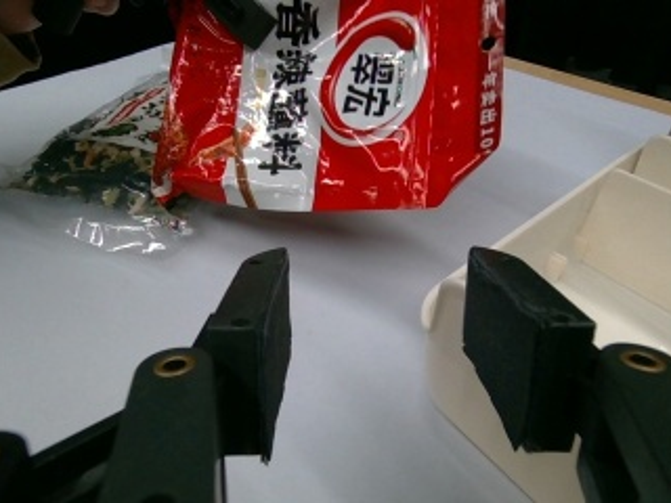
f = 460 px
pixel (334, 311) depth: 9.8 in
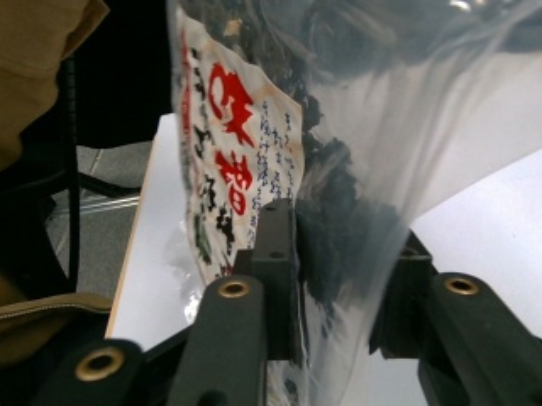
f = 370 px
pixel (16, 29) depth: 9.4 in
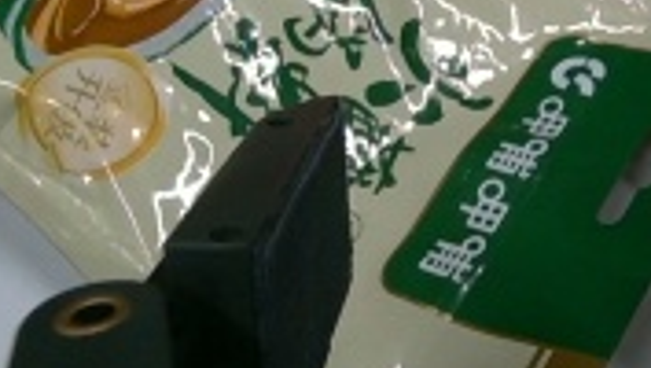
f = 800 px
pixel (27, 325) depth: 2.8 in
